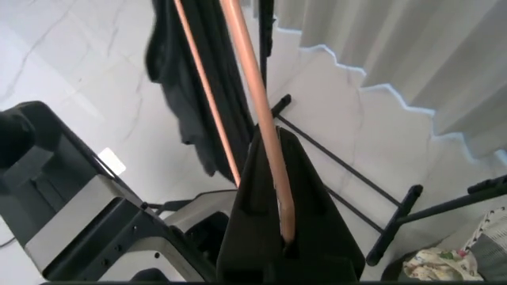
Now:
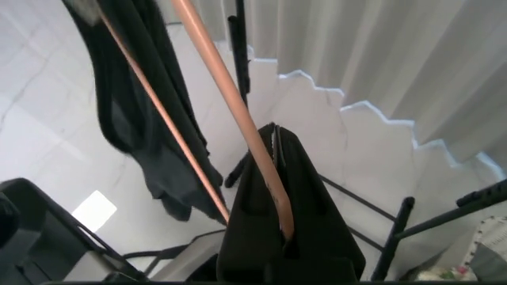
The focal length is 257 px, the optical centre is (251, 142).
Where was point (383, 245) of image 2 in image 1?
[383, 227]
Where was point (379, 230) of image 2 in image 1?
[381, 213]
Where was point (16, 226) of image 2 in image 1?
[32, 144]
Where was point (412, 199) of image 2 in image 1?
[420, 187]
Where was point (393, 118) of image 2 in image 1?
[413, 105]
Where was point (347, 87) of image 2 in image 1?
[369, 69]
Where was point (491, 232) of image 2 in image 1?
[498, 224]
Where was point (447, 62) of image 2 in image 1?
[483, 48]
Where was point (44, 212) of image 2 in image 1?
[59, 135]
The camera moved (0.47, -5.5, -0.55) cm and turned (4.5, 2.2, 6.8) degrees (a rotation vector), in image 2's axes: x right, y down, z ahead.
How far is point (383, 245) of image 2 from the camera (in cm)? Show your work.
In image 1: (383, 227)
Lens distortion: small
Corrected for the turn = (383, 227) rotated by (-4.5, -2.2, -6.8) degrees = (384, 232)
Shift in y = 232 - 245 = -13 px
Pixels from centre = 232 - 142 = 90 px
Depth = (focal length · move down - pixels from centre · move ahead) / shift = (257 · (-5.5) - 90 · (-0.55)) / (-13) = (-1413.5 - (-49.5)) / (-13) = -1364 / (-13) = 104.9 cm
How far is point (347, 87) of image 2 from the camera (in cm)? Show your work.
In image 1: (369, 69)
Lens distortion: small
Corrected for the turn = (369, 69) rotated by (-4.5, -2.2, -6.8) degrees = (347, 79)
Shift in y = 79 - 87 = -8 px, too small to triangulate
Estimated depth ≈ 132.3 cm
